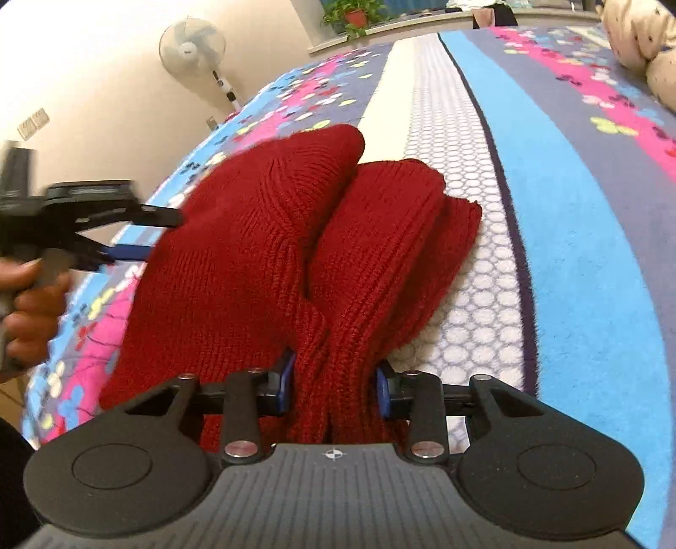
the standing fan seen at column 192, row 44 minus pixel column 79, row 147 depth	23.3 cm.
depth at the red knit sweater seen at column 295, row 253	17.9 cm.
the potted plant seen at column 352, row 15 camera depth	146.8 cm.
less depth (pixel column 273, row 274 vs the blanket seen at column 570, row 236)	Pixel column 273, row 274.
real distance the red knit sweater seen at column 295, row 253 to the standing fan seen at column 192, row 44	198.3 cm.
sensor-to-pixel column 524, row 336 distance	16.8 cm.
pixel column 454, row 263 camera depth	20.3 cm.
